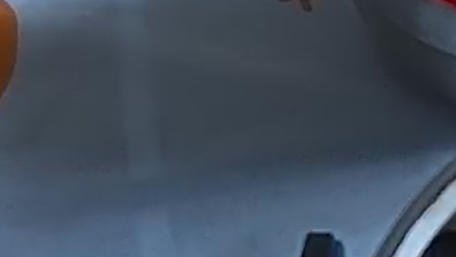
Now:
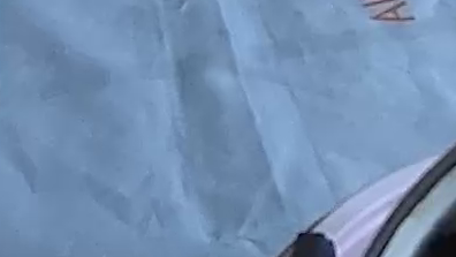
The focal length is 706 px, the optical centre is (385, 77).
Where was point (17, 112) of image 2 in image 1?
out of view
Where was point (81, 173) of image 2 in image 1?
out of view
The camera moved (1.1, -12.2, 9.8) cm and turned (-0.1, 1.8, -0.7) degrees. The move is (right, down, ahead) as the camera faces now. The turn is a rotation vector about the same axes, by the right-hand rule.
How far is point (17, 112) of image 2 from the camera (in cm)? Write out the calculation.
In image 1: out of view, so can't triangulate
Estimated depth ≈ 23.5 cm
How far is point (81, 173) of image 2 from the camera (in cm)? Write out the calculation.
In image 1: out of view, so can't triangulate
Estimated depth ≈ 22.1 cm
